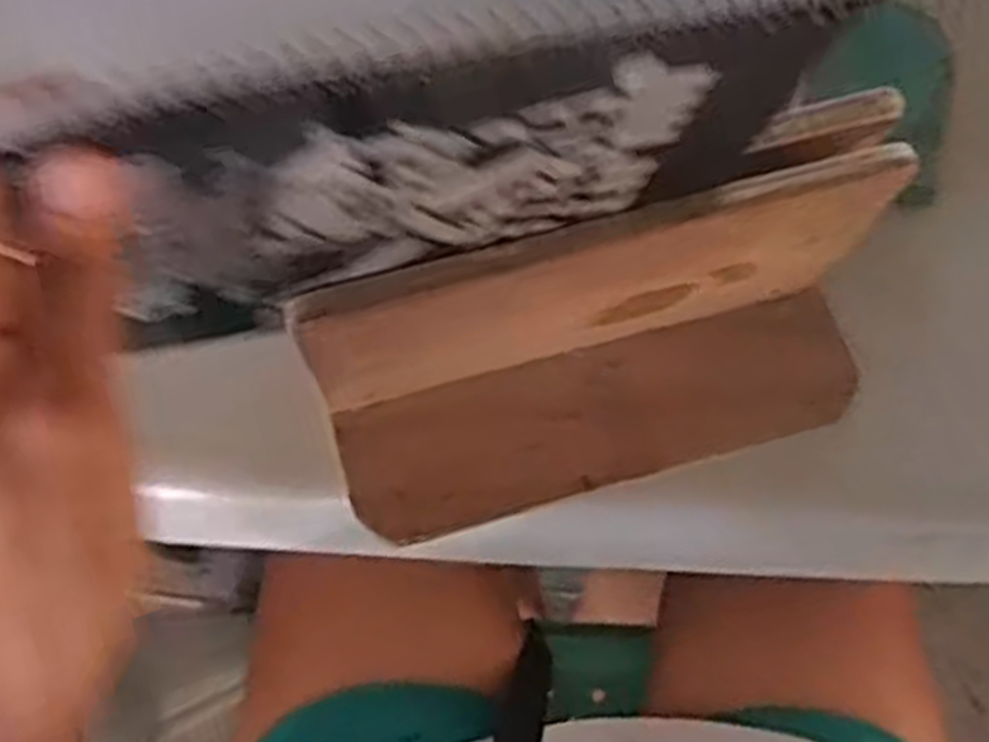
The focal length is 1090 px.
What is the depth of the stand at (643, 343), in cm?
36.5
